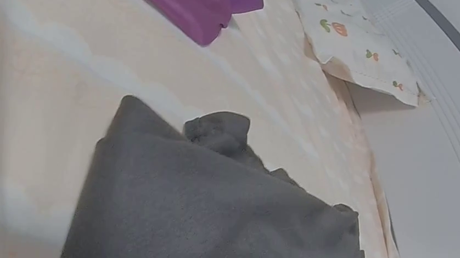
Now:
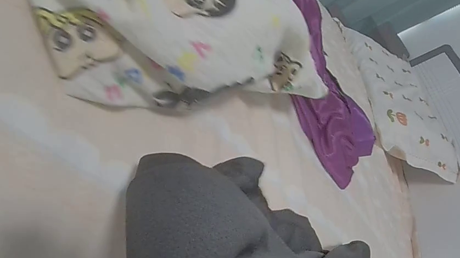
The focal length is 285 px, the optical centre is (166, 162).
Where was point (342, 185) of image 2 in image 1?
[192, 31]
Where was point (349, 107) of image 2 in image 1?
out of view
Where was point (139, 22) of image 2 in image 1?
out of view
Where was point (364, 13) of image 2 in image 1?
out of view
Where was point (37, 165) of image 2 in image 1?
out of view
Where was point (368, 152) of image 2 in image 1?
out of view
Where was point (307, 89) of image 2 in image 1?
out of view
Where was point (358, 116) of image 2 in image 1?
out of view
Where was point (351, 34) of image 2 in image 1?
out of view
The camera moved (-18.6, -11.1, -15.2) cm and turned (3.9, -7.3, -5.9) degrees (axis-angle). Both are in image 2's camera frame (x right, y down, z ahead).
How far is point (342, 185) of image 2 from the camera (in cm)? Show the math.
In image 1: (192, 31)
Lens distortion: too large to triangulate
Estimated depth ≈ 35.4 cm
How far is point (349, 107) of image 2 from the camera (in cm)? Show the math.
In image 1: out of view, so can't triangulate
Estimated depth ≈ 36.0 cm
